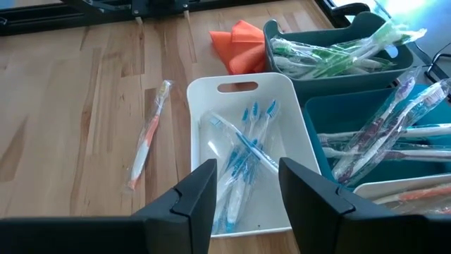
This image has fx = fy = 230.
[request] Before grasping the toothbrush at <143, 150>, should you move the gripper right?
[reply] No.
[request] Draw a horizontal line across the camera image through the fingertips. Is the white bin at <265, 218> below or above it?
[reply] Below.
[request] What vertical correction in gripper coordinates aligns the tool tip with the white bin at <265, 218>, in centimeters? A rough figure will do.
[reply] Down 14 centimeters.
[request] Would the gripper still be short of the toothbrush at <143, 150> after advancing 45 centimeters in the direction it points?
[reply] No.
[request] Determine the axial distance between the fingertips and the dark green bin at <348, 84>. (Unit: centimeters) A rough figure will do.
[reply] 21 centimeters.
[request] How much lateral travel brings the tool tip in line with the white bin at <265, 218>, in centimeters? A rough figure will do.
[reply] Right 3 centimeters.
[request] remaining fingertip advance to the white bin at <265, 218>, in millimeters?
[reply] 122 millimeters.
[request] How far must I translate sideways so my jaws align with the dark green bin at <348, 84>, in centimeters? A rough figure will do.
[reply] Right 15 centimeters.
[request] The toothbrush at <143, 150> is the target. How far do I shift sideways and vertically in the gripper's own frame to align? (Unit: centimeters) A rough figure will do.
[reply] Left 14 centimeters, down 9 centimeters.
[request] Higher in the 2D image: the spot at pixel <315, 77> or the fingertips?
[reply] The spot at pixel <315, 77>.
